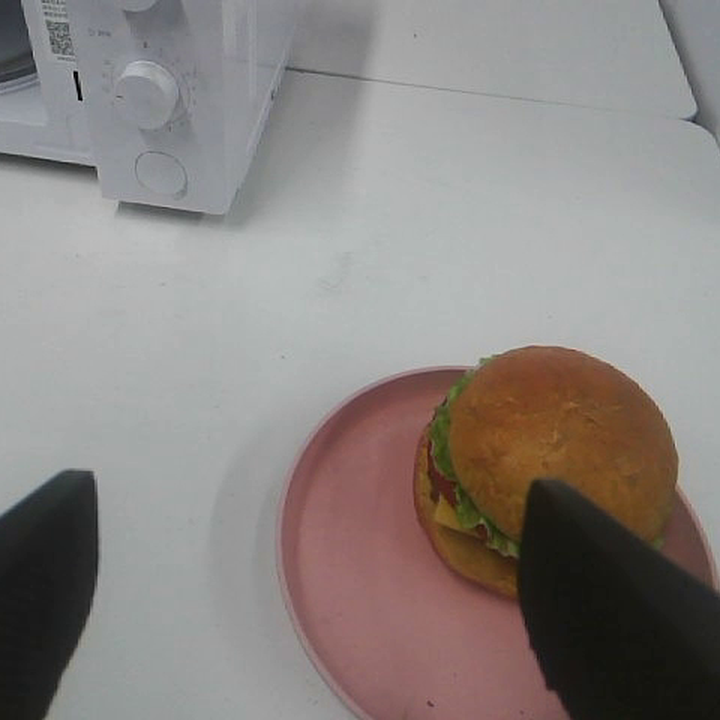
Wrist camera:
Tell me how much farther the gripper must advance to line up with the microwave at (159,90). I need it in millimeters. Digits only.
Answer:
369
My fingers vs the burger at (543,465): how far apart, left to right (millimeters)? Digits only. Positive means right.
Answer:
+89
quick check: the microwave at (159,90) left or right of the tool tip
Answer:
left
